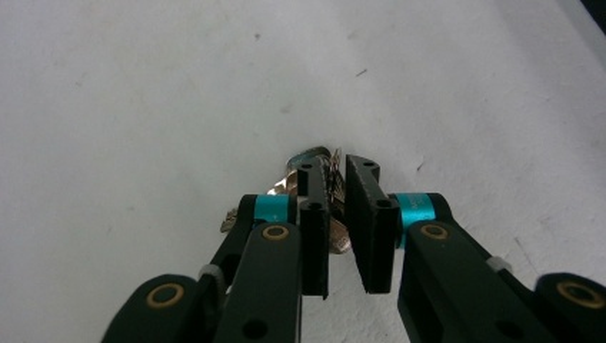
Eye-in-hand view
State how much farther from the camera the surface at (45, 170) is than the surface at (345, 22). Give it in mm. Roughly is fine. -> 22
Say whether the surface at (302, 66) is located less than 70 millimetres from the camera that shot this. -> no
Would you say the surface at (257, 166) lies more than 290 millimetres from where the camera is? -> no
